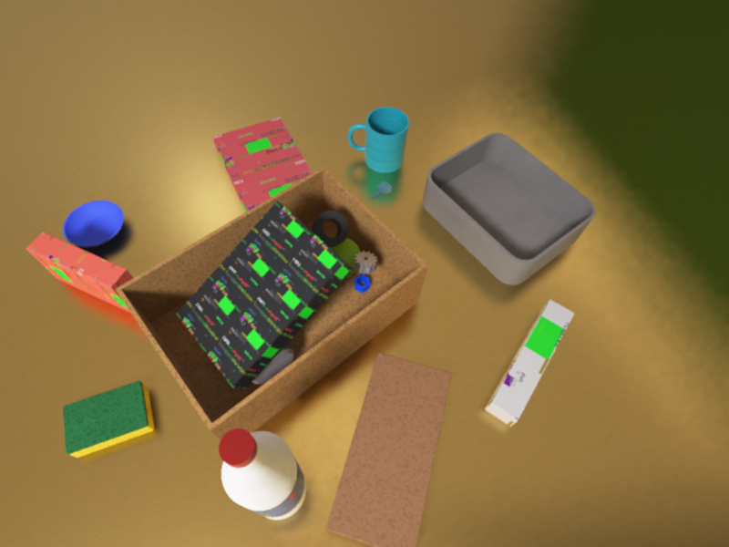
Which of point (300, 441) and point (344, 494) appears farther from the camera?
point (300, 441)

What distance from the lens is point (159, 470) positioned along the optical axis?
66.5 cm

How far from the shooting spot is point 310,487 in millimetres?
661

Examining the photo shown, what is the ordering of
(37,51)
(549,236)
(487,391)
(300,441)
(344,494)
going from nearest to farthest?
(344,494) < (300,441) < (487,391) < (549,236) < (37,51)

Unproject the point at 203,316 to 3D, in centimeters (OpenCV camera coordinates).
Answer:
(-23.4, 6.3, 68.2)

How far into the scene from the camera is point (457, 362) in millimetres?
763

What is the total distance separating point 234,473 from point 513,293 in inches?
22.35

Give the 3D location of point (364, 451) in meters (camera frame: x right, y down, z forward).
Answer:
(0.001, 0.246, 0.647)

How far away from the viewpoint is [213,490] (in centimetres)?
65.5

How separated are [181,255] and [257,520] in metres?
0.393

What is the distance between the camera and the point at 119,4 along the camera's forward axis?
49.19 inches

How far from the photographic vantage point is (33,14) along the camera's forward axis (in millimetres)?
1213

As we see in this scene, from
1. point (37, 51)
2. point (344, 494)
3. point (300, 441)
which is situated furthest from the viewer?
point (37, 51)

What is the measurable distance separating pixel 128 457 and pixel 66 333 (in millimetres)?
241

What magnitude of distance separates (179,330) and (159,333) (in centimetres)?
3.2

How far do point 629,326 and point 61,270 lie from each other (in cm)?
94.8

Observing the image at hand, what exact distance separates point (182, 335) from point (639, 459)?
73.0 cm

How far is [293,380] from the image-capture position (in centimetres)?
66.2

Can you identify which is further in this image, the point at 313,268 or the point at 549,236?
the point at 549,236

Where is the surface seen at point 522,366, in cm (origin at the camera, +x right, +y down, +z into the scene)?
(24.4, 14.4, 72.5)

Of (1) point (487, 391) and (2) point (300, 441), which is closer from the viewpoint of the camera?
(2) point (300, 441)

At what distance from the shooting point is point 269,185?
0.909m

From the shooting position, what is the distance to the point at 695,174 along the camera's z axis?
998mm
